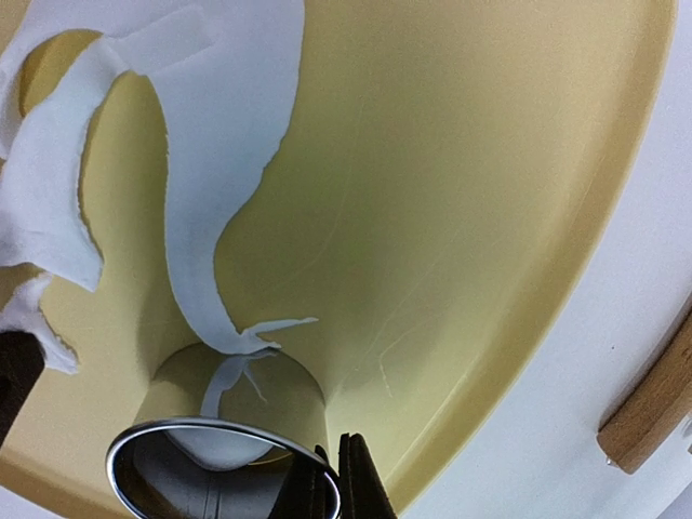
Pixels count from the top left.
So how much further back is point (587,429) than the cutter near (249,486), then (cm)? Round it. 4cm
So how much further back is point (442,255) than point (95,82), then (cm)? Round it. 3cm
Estimate the distance between the camera and point (215,416). Give it in cm. Round it. 7cm
Give the depth of point (311,170) relative to the camera. Give it in cm. Round it. 8cm
closest to cam between point (177,29) and point (26,354)? point (177,29)
